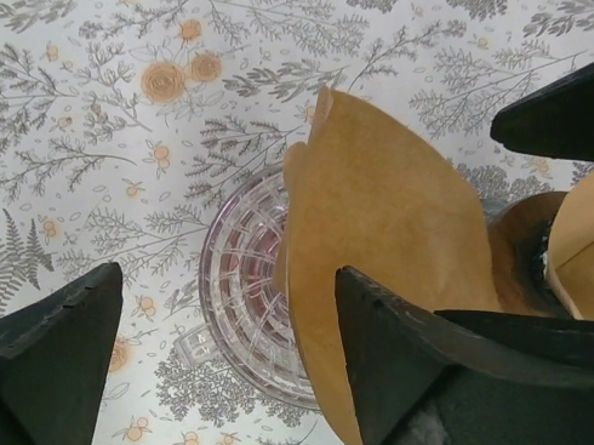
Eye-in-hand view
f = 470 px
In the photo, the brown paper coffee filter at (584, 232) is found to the right of the gripper.
